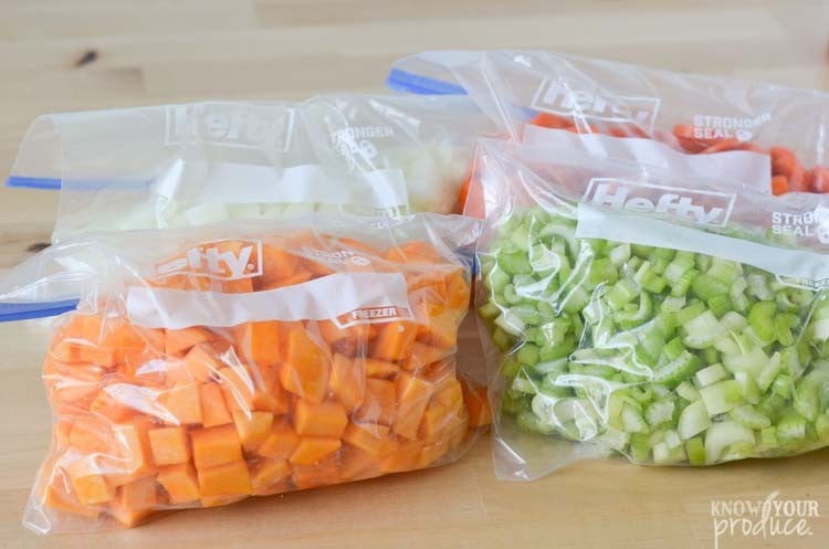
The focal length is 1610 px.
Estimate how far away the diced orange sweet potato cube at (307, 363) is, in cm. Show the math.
Opposite edges: (302, 326), (302, 398)
True span ≈ 2.6 cm
Span in the image = 398 − 326 = 72 px
Distance from the camera = focal length × true span ÷ span in the image = 1610 × 2.6 ÷ 72 = 58.1 cm
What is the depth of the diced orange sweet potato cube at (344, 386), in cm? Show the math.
Opposite edges: (350, 359), (348, 410)
True span ≈ 1.8 cm
Span in the image = √((350 − 348)² + (410 − 359)²) = 51 px
Distance from the camera = focal length × true span ÷ span in the image = 1610 × 1.8 ÷ 51 = 56.8 cm
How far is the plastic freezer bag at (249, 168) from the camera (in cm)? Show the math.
Opposite edges: (6, 180), (473, 153)
True span ≈ 20.2 cm
Span in the image = √((473 − 6)² + (180 − 153)²) = 468 px
Distance from the camera = focal length × true span ÷ span in the image = 1610 × 20.2 ÷ 468 = 69.5 cm
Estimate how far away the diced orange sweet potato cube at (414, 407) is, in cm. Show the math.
Opposite edges: (420, 377), (398, 435)
True span ≈ 2.3 cm
Span in the image = √((420 − 398)² + (435 − 377)²) = 62 px
Distance from the camera = focal length × true span ÷ span in the image = 1610 × 2.3 ÷ 62 = 59.7 cm
